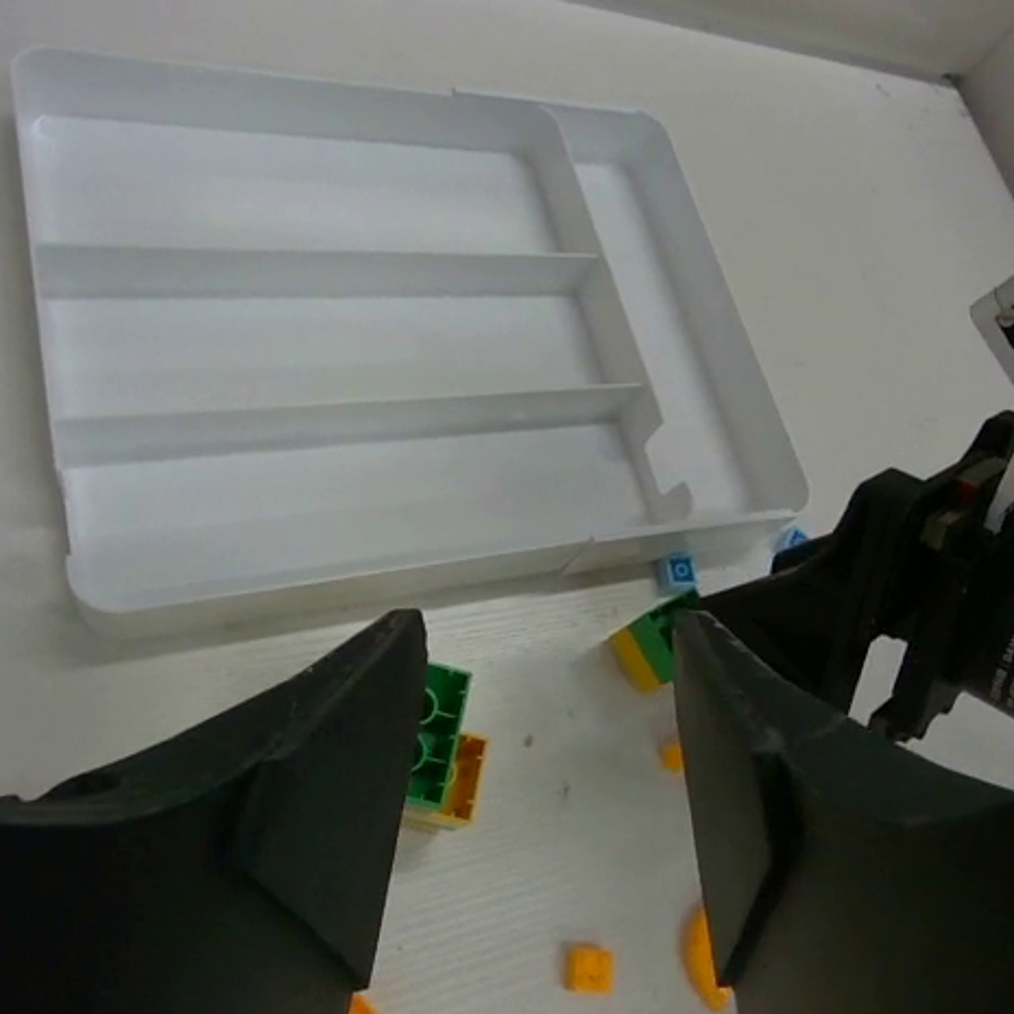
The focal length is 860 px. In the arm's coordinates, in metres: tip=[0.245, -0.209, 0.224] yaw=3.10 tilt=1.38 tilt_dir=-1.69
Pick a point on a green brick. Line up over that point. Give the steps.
Green brick: pixel (445, 685)
Going straight down, the gripper lands at: (355, 817)
Offset right in the image ≈ 0.017 m
Offset up in the image ≈ 0.036 m
Image right, in the arm's axes = (cos(yaw), sin(yaw)) = (cos(3.10), sin(3.10)) = (-0.999, 0.042)
Image up, in the arm's axes = (-sin(yaw), cos(yaw)) = (-0.042, -0.999)
Move = offset right × image right + offset up × image up = 0.017 × (-0.999, 0.042) + 0.036 × (-0.042, -0.999) = (-0.018, -0.035) m
New position = tip + move = (0.245, -0.209) + (-0.018, -0.035) = (0.227, -0.244) m
Length of the move = √((-0.018)² + (-0.035)²) = 0.039 m
Lined up before moving (within 0.02 m)? 0.039 ≥ 0.02, so no
